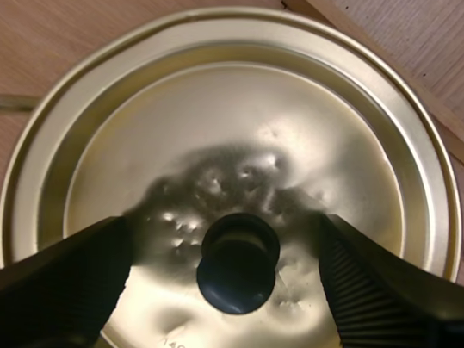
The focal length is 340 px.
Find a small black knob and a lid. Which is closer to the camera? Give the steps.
Small black knob: pixel (240, 246), depth ≈ 9.8 cm
Lid: pixel (215, 113), depth ≈ 12.4 cm
Depths: 9.8 < 12.4
Closer: small black knob
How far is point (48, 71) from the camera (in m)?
0.186
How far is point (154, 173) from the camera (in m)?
0.123
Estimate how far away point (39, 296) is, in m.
0.070
